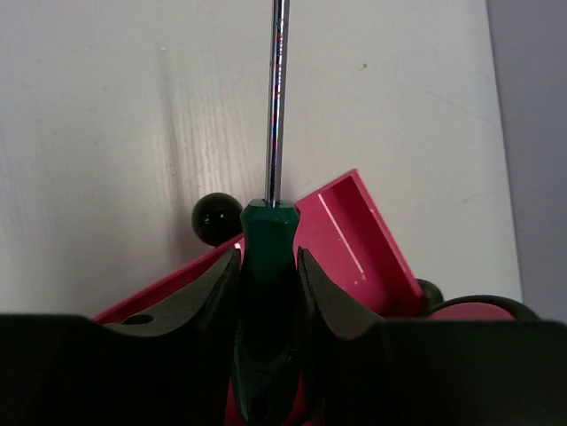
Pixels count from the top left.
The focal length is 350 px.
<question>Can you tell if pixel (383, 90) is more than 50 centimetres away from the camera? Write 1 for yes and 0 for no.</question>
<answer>0</answer>
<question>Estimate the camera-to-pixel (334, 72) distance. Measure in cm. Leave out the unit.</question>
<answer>31.3</answer>
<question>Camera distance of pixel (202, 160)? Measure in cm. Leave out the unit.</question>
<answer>27.3</answer>
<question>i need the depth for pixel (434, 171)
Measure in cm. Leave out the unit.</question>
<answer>35.0</answer>
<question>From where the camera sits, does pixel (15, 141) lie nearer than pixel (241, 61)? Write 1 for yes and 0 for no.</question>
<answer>1</answer>
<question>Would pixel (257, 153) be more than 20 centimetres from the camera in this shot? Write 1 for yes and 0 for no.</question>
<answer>1</answer>
